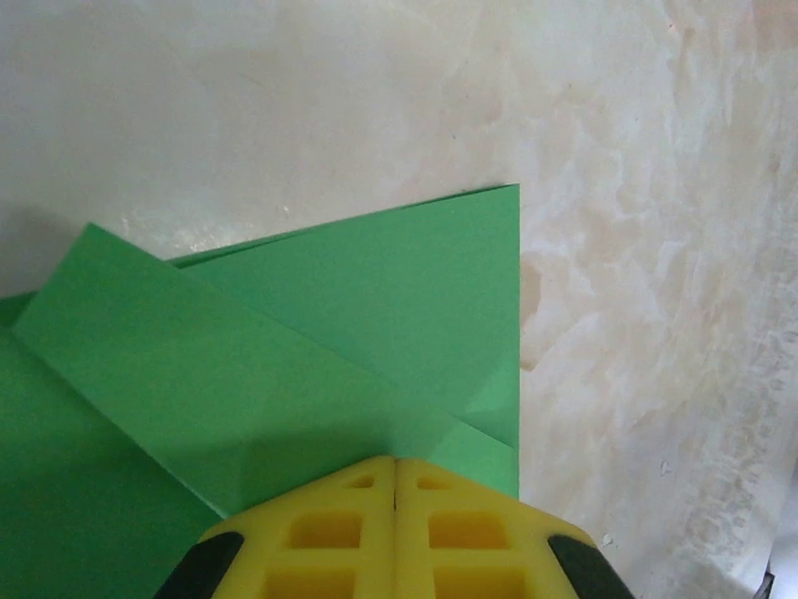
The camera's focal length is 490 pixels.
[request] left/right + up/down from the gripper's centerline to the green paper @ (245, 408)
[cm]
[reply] left: 2.2 / up: 2.8
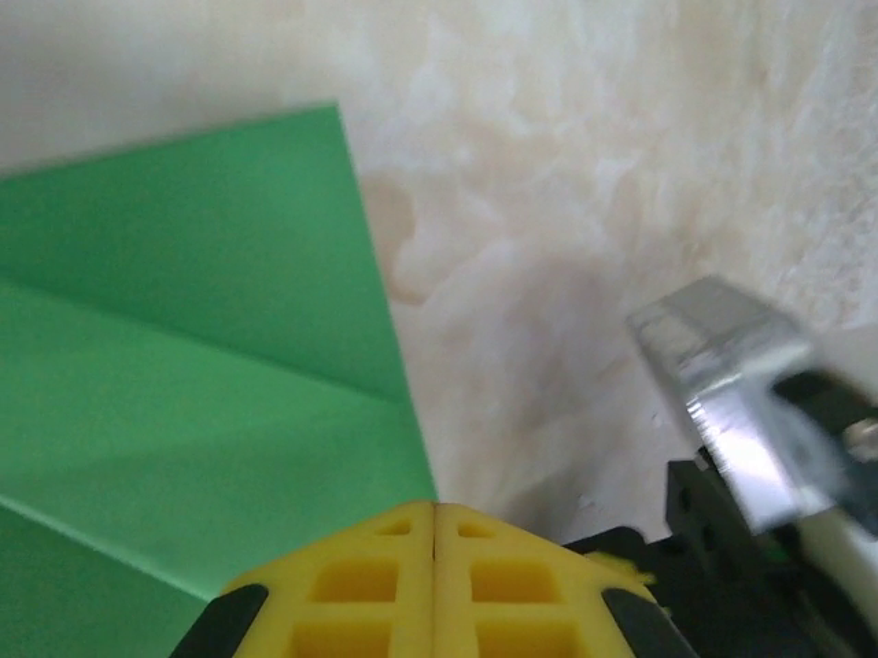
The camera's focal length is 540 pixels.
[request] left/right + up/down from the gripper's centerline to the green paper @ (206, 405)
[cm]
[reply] left: 3.9 / up: 2.0
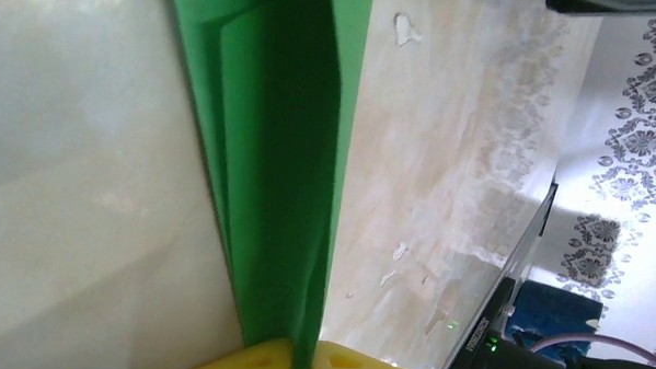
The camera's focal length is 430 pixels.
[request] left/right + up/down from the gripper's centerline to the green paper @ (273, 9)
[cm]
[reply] left: 0.4 / up: 7.0
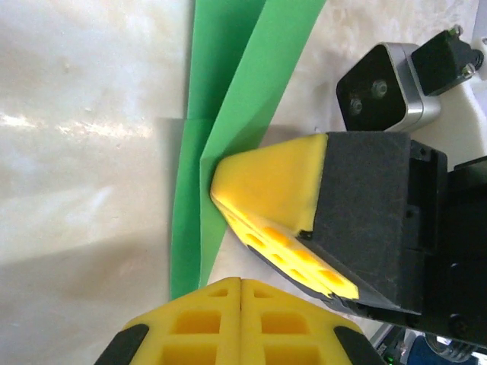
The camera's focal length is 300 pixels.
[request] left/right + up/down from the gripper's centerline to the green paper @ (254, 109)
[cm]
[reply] right: 0.5 / up: 4.7
